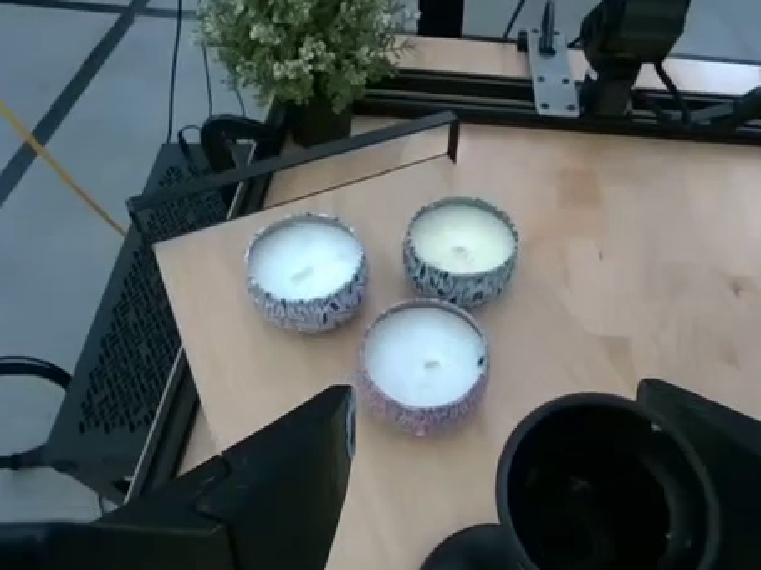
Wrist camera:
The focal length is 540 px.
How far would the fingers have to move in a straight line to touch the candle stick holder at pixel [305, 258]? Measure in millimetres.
About 187 mm.
